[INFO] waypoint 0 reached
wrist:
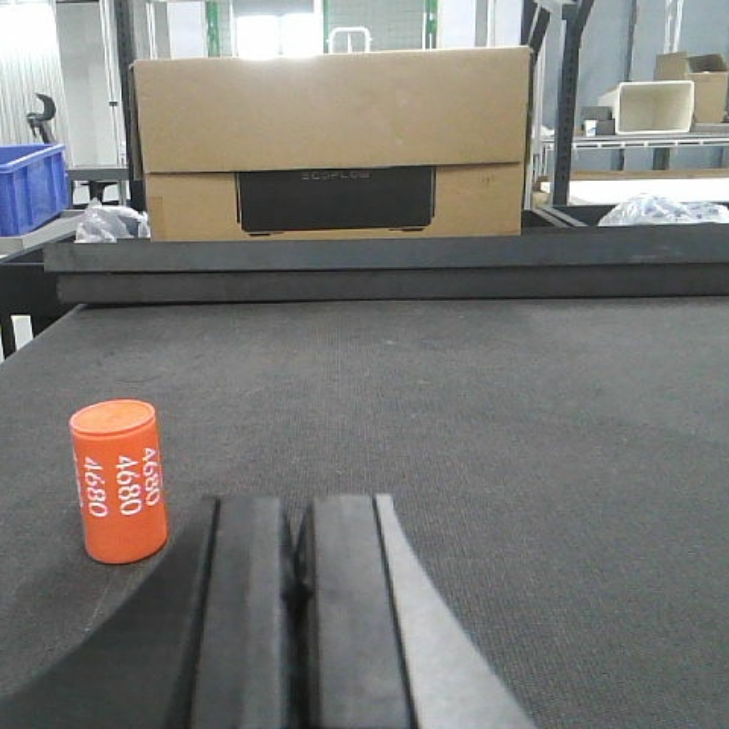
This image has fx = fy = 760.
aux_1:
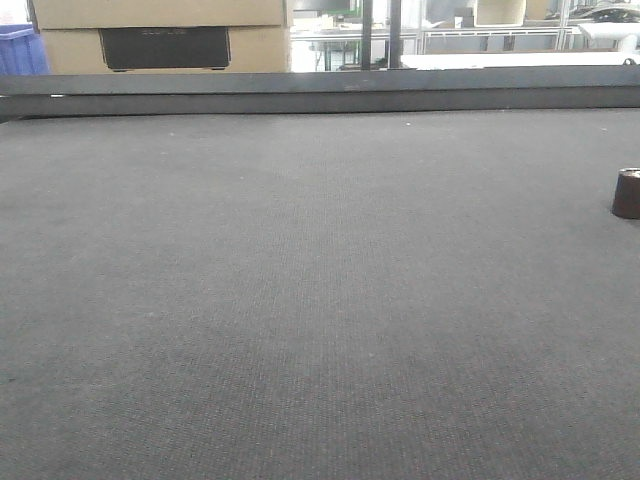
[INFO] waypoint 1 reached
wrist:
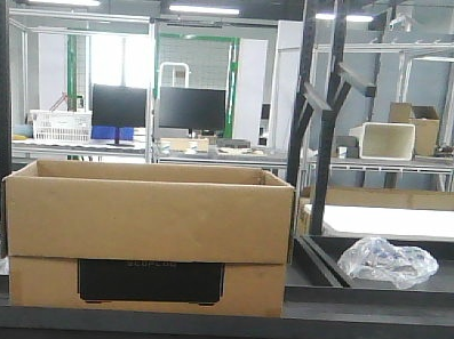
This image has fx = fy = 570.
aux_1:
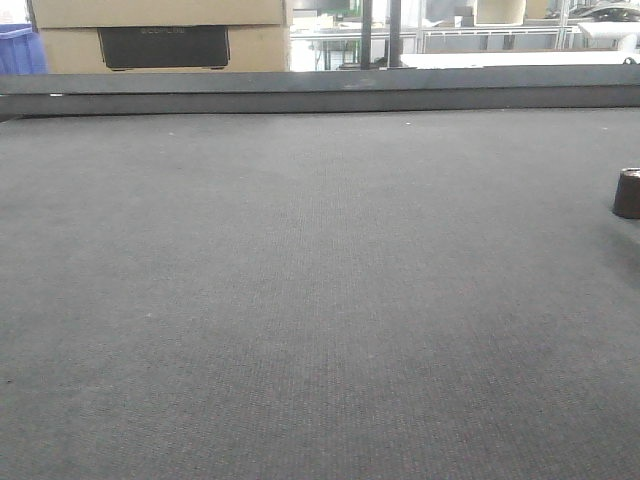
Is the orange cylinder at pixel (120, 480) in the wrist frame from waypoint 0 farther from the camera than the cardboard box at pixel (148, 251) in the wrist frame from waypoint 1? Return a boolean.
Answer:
False
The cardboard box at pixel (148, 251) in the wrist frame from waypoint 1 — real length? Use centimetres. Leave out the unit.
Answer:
43.7
